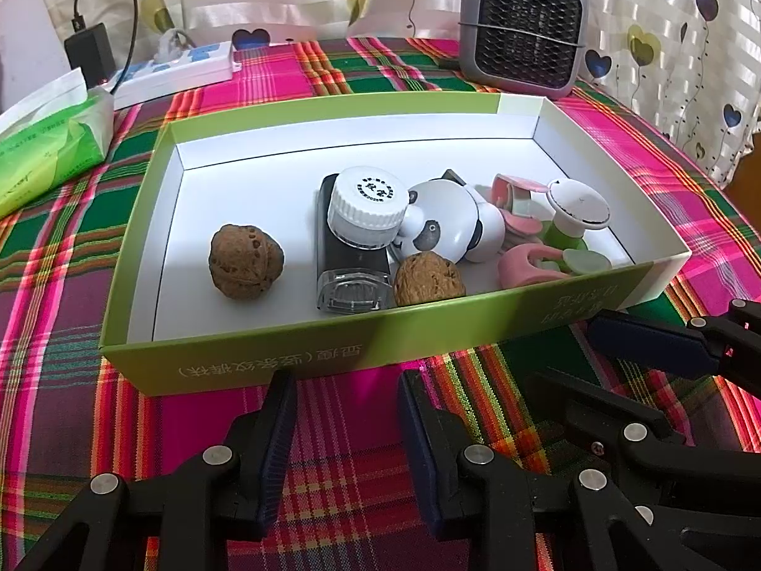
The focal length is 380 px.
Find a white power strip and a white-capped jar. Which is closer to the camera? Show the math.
White power strip: pixel (179, 71), depth: about 30.1 cm
White-capped jar: pixel (365, 208), depth: about 12.4 cm
Compare the depths: 12.4 < 30.1
Closer: white-capped jar
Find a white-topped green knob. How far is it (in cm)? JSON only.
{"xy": [577, 211], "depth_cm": 14.0}
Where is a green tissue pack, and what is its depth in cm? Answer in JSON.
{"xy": [36, 155], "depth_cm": 19.6}
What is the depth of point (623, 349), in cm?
12.0
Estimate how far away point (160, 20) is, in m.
0.330
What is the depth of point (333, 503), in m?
0.103
